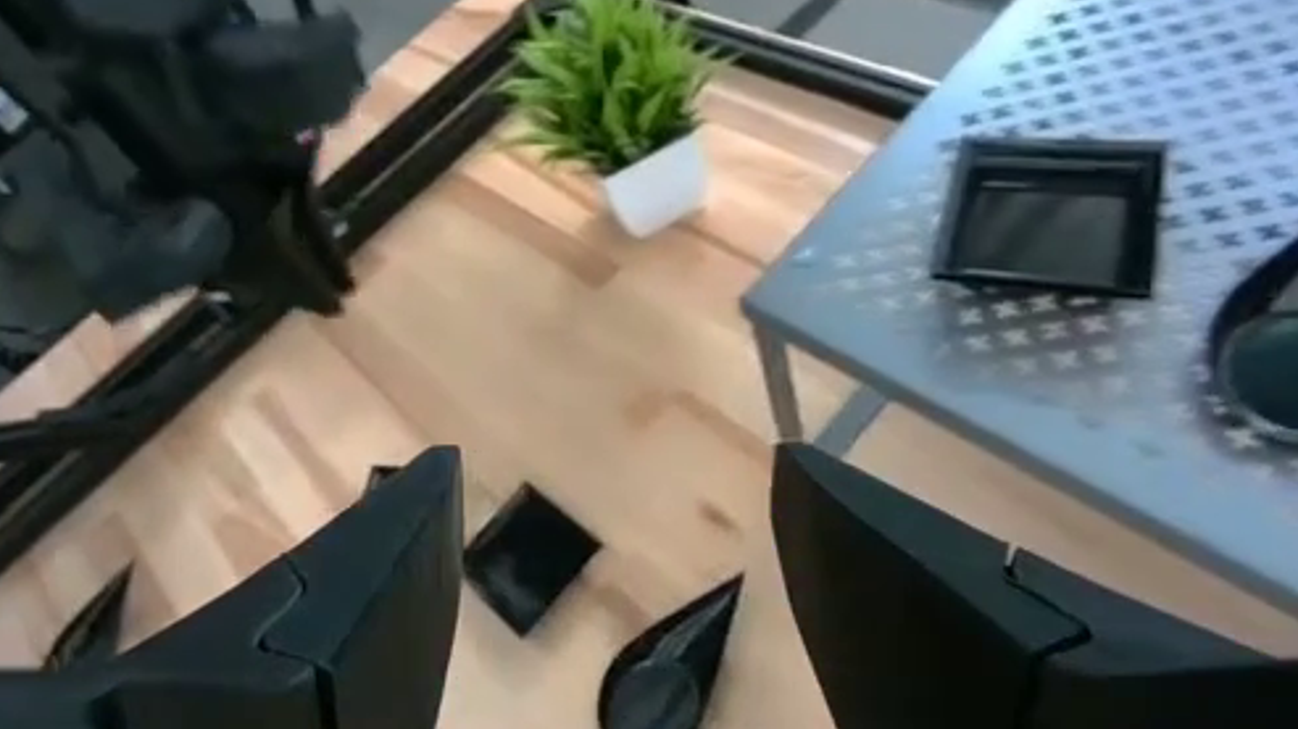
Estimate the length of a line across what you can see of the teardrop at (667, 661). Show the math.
Real size ≈ 4.3 cm
Edges: (625, 647), (715, 677)
Size in pixels = √((715 - 625)² + (677 - 647)²) = 95 px
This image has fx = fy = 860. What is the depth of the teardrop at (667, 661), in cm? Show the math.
Distance = focal length · real size / size in pixels = 860 · 4.3 / 95 = 38.9 cm
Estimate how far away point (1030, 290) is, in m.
0.282
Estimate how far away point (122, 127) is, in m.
0.336
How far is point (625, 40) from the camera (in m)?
0.475
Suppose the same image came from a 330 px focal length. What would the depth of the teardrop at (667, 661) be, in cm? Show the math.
Distance = focal length · real size / size in pixels = 330 · 4.3 / 95 = 14.9 cm
